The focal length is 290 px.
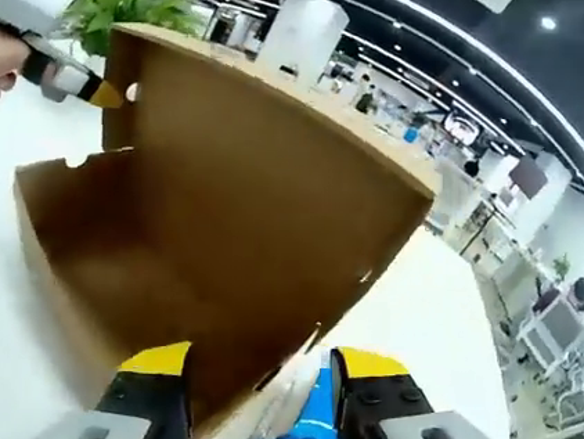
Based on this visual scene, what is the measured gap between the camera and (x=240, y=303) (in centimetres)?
26.6

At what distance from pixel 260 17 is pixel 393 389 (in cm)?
631.1

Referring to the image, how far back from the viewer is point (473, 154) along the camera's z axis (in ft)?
9.112

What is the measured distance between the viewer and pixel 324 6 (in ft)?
14.661

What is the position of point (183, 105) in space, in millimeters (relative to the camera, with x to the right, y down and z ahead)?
(-91, -98, 225)

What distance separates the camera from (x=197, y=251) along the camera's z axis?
27.6 centimetres

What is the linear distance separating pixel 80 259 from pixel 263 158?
0.230 meters

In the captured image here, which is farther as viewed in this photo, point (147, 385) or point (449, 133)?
point (449, 133)

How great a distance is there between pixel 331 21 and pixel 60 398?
6.036 metres

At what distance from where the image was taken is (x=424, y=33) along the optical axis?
3.835 metres

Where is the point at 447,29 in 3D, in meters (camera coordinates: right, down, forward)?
(2.481, -2.821, 3.286)

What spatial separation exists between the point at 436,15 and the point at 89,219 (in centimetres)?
417.9

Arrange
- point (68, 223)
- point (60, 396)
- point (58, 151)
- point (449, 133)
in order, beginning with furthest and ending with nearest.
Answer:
point (449, 133)
point (58, 151)
point (68, 223)
point (60, 396)

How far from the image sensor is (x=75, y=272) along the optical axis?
0.238 m

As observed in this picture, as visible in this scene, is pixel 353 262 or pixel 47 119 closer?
pixel 353 262

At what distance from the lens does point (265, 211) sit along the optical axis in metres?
0.214

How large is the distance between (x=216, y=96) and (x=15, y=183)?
20.8 cm

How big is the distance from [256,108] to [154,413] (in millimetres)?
182

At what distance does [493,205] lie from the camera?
281.3 cm

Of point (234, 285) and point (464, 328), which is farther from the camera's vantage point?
point (464, 328)

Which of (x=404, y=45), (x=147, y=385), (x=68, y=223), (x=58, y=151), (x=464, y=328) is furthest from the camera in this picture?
(x=404, y=45)

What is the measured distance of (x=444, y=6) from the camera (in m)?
2.467

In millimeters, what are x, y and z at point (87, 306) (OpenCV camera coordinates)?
(-192, 85, 220)
